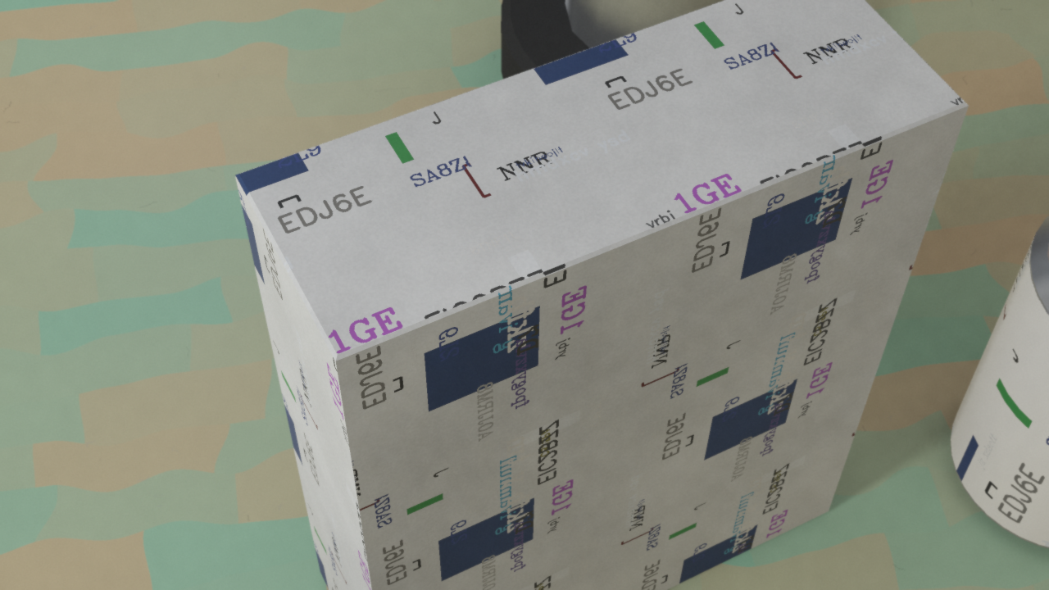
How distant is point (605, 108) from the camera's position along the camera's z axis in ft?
1.16

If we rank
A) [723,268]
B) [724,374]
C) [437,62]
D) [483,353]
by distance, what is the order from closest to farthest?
[483,353] → [723,268] → [724,374] → [437,62]

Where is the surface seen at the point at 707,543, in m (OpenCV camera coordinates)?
(0.060, 0.081, 0.482)

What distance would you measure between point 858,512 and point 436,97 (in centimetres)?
25.4

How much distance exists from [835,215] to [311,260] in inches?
5.15

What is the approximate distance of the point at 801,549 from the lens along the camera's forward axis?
1.658 ft

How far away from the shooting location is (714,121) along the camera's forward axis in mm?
352

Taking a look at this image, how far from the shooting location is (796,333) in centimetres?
40.2

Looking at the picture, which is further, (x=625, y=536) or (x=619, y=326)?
(x=625, y=536)

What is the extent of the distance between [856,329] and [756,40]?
0.311ft

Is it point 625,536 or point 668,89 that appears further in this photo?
point 625,536

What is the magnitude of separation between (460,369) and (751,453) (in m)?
0.14

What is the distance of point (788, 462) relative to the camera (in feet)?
1.53

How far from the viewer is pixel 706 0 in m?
0.57

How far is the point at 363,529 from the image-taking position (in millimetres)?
367

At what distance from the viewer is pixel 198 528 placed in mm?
508

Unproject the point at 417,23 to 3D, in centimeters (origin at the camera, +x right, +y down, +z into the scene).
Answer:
(-4.8, -12.2, 66.6)
